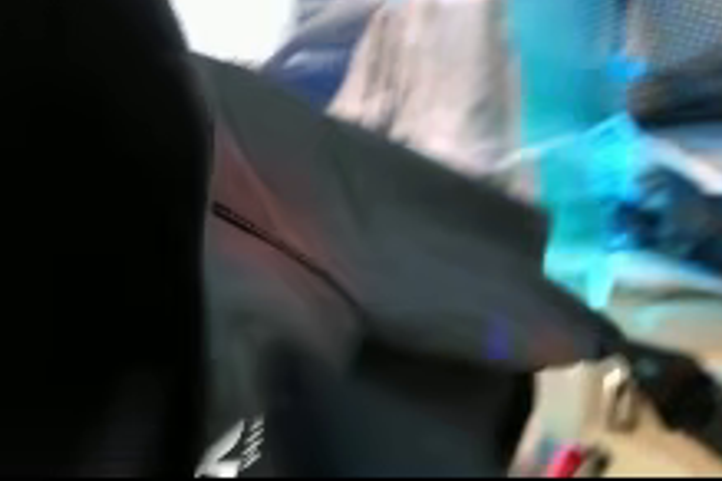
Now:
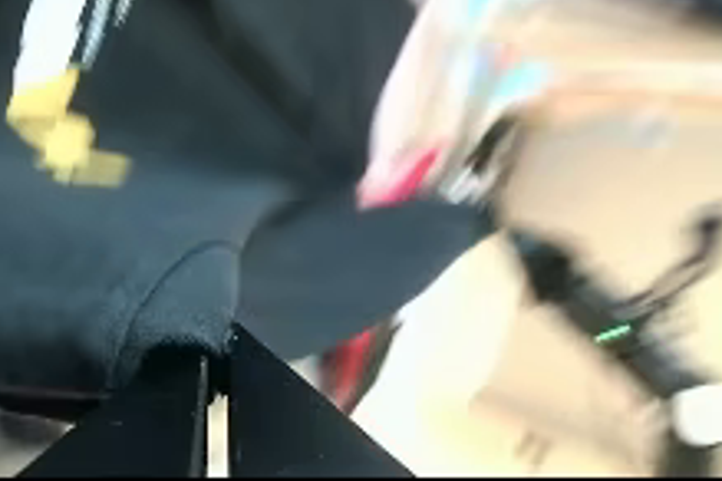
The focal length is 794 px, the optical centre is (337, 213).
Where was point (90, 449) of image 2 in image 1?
on the gripper
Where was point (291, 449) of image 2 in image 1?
on the gripper
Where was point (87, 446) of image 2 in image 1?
on the gripper
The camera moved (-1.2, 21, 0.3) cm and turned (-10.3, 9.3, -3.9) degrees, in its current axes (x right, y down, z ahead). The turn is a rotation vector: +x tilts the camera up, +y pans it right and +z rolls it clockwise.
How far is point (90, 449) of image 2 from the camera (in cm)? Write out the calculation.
In image 1: it moves with the camera, so can't triangulate
Depth ≈ 10.5 cm
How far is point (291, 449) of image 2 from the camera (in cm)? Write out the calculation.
In image 1: it moves with the camera, so can't triangulate
Depth ≈ 10.7 cm
